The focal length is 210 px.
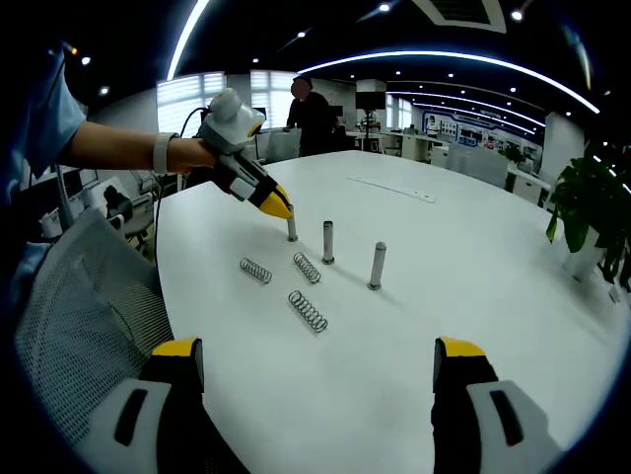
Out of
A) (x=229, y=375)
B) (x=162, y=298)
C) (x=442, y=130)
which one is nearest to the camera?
(x=229, y=375)

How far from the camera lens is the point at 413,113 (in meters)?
5.59

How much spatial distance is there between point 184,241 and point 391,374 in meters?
0.40

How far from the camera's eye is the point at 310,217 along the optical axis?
0.41 meters

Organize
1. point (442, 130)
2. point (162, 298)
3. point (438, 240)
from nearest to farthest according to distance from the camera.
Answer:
1. point (162, 298)
2. point (438, 240)
3. point (442, 130)

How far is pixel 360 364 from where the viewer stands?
0.521 feet

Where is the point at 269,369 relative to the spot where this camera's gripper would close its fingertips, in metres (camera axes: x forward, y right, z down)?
(0.030, -0.048, 0.049)

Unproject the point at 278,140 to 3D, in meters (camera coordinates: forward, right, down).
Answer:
(3.669, -0.804, -2.028)

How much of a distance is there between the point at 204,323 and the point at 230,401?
0.319ft

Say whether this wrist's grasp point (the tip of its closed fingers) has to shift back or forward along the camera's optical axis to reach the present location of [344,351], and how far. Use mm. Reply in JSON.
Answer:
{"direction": "forward", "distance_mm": 47}

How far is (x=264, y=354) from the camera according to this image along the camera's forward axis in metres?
0.17

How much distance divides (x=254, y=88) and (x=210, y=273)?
5.15 m

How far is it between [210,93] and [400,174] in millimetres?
4570

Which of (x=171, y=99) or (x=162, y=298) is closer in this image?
(x=162, y=298)

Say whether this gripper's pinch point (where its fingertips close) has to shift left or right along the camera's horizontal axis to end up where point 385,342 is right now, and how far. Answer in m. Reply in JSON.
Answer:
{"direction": "right", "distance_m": 0.059}

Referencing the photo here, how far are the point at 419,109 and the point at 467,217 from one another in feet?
24.71

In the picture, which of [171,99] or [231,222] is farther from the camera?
[171,99]

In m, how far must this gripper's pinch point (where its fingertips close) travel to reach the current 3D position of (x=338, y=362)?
0.06

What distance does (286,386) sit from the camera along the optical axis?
14.3cm

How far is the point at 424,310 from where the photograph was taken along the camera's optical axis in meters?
0.20

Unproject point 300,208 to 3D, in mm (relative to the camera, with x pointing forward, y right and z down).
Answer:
(443, -42, -76)

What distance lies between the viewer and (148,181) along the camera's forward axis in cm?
243.1

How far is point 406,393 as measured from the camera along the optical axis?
12.9 cm

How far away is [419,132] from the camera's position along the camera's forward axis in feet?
17.46

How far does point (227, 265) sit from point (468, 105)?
7772 mm

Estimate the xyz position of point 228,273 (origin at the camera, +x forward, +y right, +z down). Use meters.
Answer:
(0.269, -0.127, 0.040)

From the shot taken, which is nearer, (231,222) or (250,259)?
(250,259)
